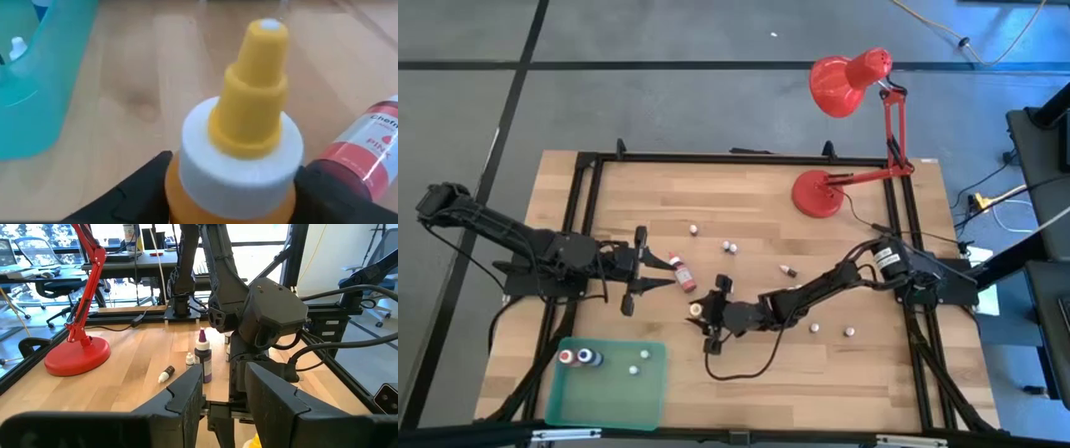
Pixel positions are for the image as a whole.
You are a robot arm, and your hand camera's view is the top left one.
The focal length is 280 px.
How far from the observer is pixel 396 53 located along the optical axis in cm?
27.3

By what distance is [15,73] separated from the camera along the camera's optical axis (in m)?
0.126

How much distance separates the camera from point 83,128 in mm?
180

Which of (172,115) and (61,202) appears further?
(172,115)

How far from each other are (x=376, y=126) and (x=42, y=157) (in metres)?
0.189

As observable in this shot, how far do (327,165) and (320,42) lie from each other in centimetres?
18.1

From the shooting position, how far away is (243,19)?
30.4cm

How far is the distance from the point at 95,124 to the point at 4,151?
5.2 centimetres

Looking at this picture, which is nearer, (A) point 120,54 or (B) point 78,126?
(B) point 78,126

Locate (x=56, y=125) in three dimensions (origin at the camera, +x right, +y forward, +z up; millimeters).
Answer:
(-87, 169, -8)

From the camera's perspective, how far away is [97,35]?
26.3 centimetres

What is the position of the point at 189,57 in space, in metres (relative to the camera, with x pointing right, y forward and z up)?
(-0.009, 0.246, 0.048)

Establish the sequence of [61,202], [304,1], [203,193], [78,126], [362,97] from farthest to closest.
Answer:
1. [304,1]
2. [362,97]
3. [78,126]
4. [61,202]
5. [203,193]

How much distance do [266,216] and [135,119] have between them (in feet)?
0.460

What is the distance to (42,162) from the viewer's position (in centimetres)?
16.0

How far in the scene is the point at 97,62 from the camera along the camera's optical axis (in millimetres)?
233

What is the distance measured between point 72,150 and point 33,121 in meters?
0.028

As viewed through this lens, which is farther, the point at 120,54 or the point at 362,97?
the point at 120,54

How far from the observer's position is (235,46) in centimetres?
26.4

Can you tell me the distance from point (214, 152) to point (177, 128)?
0.423ft

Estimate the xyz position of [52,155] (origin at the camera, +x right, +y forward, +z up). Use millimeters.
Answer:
(-86, 164, -26)

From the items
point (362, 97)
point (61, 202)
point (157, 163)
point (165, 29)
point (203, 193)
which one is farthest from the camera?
point (165, 29)

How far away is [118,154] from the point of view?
0.549 ft
